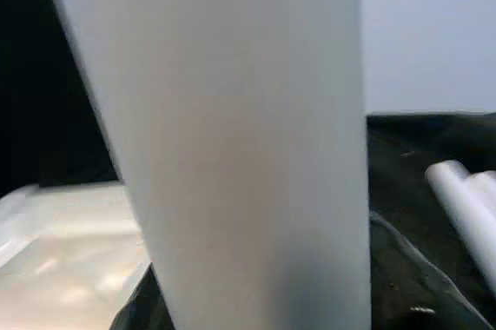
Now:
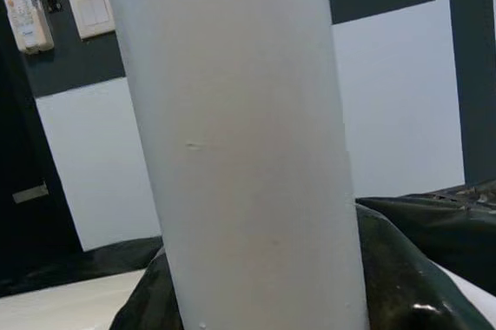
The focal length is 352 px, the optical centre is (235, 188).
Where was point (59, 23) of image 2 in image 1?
out of view
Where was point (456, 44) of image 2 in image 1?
out of view
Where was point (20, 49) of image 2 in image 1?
out of view
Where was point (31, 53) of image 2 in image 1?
out of view
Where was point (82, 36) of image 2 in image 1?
out of view
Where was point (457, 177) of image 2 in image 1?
out of view
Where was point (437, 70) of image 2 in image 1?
out of view
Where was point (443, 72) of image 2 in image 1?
out of view
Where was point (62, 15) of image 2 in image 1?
out of view
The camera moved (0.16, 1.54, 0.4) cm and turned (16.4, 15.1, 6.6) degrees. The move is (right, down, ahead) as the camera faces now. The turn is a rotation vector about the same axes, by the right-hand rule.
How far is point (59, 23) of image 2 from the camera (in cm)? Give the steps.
In image 1: out of view, so can't triangulate
Estimated depth ≈ 61.7 cm
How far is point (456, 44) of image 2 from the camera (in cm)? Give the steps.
In image 1: out of view, so can't triangulate
Estimated depth ≈ 59.1 cm
